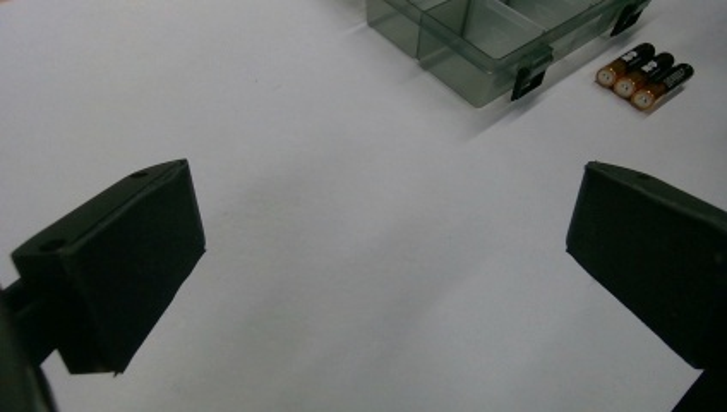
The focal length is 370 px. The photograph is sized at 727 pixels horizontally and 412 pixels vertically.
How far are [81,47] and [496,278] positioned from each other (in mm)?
339

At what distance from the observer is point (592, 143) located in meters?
0.241

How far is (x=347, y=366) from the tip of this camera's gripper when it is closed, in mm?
100

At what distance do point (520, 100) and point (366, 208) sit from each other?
0.460 feet

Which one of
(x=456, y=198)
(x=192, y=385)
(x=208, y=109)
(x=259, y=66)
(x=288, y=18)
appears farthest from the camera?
(x=288, y=18)

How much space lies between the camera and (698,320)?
2.60 inches

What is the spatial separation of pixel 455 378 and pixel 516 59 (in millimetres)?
185

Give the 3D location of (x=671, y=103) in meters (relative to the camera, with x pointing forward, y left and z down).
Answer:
(0.260, -0.217, -0.072)

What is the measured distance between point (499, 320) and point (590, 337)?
44 mm

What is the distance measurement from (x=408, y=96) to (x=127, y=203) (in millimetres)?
223

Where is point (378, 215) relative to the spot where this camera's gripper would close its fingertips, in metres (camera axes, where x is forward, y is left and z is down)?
(0.104, -0.003, 0.010)

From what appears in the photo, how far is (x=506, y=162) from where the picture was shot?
23.2 centimetres

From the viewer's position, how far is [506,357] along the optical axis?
0.173m

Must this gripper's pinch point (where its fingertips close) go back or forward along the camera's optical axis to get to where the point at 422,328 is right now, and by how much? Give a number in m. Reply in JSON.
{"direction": "forward", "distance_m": 0.072}

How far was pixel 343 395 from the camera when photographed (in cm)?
16.4

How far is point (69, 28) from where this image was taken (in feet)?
0.967

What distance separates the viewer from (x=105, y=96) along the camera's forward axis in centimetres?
25.7

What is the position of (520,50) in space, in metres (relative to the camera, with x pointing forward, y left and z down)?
(0.222, -0.094, -0.093)

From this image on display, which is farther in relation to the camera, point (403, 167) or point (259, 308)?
point (403, 167)

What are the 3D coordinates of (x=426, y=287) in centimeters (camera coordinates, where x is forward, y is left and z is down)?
(19.0, -3.2, 4.1)

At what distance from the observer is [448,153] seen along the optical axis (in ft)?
0.773

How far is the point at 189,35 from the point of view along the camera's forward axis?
0.294m

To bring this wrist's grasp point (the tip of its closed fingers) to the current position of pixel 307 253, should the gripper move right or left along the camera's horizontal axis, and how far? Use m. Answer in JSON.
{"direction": "left", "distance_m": 0.035}

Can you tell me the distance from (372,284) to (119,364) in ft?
0.450

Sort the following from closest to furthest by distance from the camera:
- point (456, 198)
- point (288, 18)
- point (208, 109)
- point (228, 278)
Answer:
point (228, 278) < point (456, 198) < point (208, 109) < point (288, 18)

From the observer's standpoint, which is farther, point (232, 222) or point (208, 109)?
point (208, 109)

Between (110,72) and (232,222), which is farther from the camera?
(110,72)
